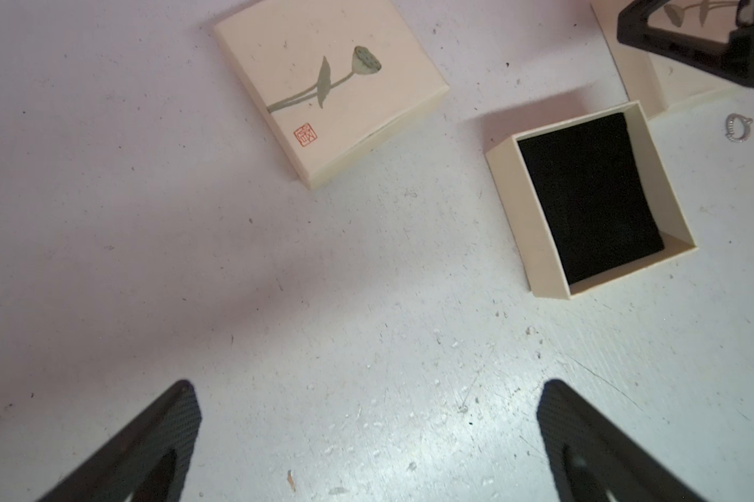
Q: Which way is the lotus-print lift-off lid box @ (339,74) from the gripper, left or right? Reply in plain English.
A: Relative to my fingers, the lotus-print lift-off lid box @ (339,74) is on my left.
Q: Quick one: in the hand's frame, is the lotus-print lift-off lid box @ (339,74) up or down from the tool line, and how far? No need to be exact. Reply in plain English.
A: The up/down move of the end effector in its own frame that lines it up with the lotus-print lift-off lid box @ (339,74) is 6 cm up.
